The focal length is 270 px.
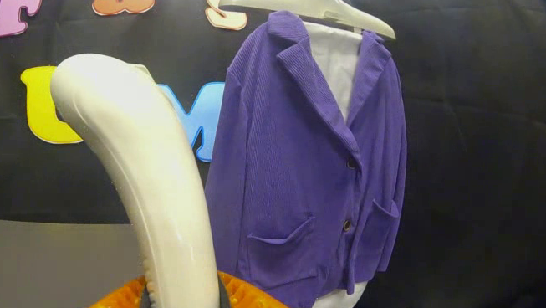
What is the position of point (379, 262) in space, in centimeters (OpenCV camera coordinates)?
(26.2, 26.9, 55.0)

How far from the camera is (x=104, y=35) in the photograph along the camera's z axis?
658 millimetres

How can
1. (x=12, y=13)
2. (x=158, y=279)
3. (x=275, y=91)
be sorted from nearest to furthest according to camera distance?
(x=158, y=279) < (x=275, y=91) < (x=12, y=13)

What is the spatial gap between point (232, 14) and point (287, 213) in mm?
833

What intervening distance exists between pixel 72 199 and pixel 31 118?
1.055 feet

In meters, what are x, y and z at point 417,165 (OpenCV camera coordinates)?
(0.462, 0.039, 0.771)

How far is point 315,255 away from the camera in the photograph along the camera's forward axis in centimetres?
45.8

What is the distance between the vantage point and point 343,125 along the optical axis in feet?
1.377

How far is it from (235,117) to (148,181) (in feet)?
0.999

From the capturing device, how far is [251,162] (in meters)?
0.388

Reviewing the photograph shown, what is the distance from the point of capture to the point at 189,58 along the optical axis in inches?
31.95

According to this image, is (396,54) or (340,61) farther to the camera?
(396,54)

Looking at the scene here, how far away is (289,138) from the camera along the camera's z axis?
15.86 inches

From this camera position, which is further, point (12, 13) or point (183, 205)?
point (12, 13)

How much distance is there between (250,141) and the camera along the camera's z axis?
1.255 ft

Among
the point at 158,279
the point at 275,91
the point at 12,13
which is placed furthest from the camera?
the point at 12,13

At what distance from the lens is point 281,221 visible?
0.420 m

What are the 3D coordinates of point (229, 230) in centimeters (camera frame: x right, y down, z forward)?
(-5.9, 13.2, 39.6)

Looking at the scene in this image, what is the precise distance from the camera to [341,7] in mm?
434

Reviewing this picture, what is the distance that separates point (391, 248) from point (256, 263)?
0.330m

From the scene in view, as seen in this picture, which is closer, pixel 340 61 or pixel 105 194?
pixel 340 61

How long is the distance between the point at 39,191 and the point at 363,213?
0.863 m

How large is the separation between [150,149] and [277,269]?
409 millimetres
